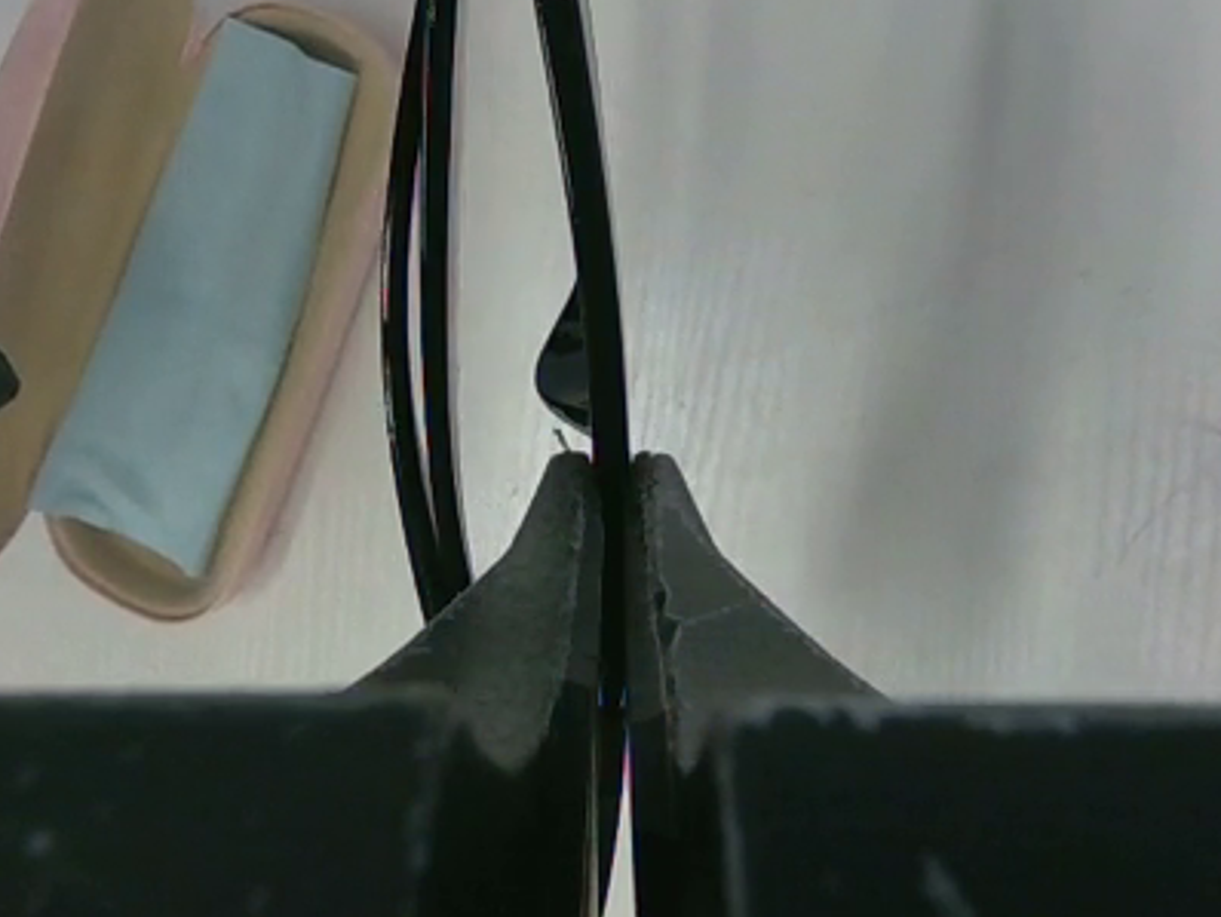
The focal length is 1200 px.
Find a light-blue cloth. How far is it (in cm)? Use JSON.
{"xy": [182, 375], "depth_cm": 31.9}
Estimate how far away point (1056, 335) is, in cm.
24.9
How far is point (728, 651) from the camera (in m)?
0.086
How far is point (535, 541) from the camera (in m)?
0.111
